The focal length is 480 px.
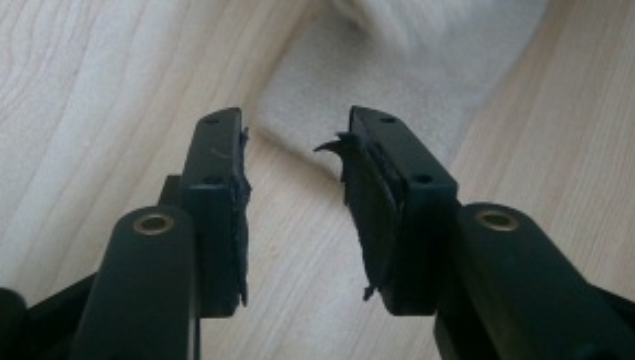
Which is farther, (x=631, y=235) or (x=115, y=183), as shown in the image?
(x=631, y=235)

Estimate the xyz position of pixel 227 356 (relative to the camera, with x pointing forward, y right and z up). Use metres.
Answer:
(0.163, -0.031, -0.060)

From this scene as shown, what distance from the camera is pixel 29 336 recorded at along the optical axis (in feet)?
0.193

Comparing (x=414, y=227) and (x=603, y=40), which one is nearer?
(x=414, y=227)

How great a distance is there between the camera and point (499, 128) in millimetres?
217

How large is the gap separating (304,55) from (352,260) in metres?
0.084

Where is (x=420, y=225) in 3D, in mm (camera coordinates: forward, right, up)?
(82, 17, -7)

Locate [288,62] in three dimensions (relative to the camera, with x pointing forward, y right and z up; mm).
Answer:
(193, -12, 48)

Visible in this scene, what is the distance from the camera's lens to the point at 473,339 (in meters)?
0.076

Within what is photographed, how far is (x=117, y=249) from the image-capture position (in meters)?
0.068

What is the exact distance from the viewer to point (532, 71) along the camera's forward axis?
0.751ft

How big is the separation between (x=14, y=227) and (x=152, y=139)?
0.182 ft

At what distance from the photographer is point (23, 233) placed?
0.498 feet

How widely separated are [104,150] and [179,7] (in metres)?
0.066

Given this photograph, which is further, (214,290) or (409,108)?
(409,108)

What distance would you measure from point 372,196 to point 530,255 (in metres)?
0.030

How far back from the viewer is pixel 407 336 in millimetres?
184

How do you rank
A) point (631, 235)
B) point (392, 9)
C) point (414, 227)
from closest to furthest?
point (414, 227), point (392, 9), point (631, 235)

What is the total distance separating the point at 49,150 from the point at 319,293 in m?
0.110

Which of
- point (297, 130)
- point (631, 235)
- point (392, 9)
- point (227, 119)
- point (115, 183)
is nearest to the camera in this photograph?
point (227, 119)

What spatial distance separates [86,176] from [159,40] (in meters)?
0.060

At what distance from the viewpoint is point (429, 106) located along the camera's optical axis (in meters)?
0.209

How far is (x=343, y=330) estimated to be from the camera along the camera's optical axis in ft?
0.581
